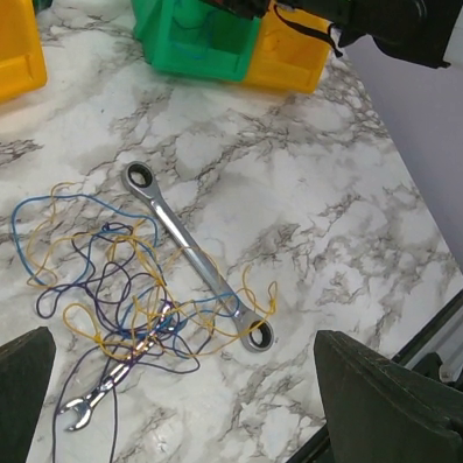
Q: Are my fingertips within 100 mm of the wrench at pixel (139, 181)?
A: No
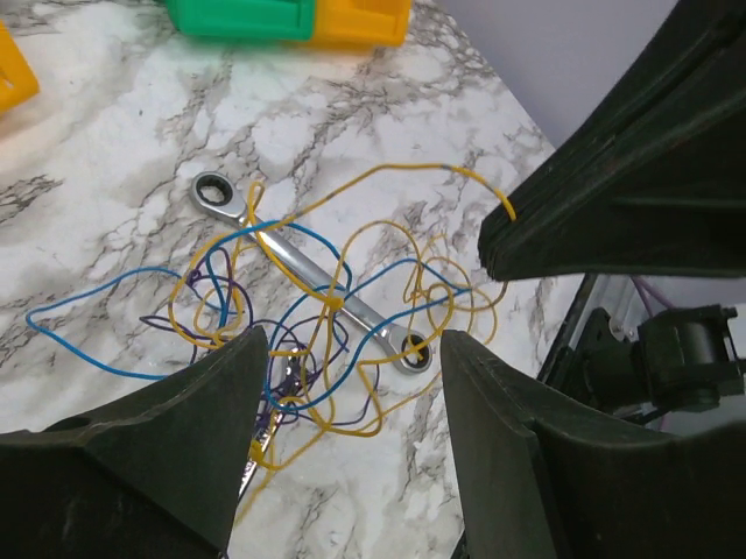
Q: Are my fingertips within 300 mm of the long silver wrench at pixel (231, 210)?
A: Yes
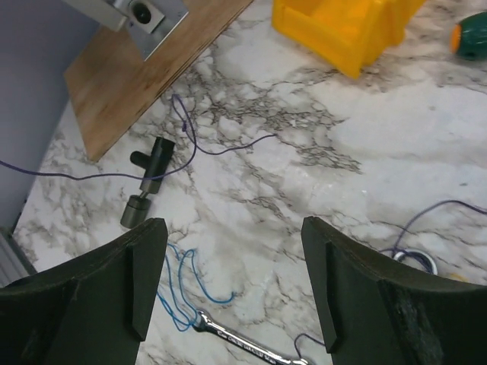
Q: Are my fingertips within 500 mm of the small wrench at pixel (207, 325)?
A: Yes
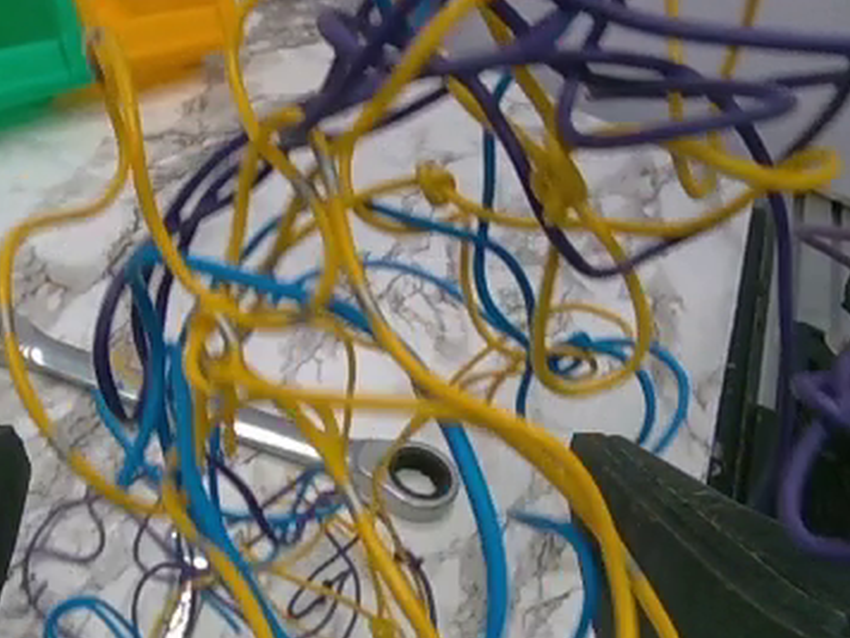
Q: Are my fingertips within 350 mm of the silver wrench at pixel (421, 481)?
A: Yes
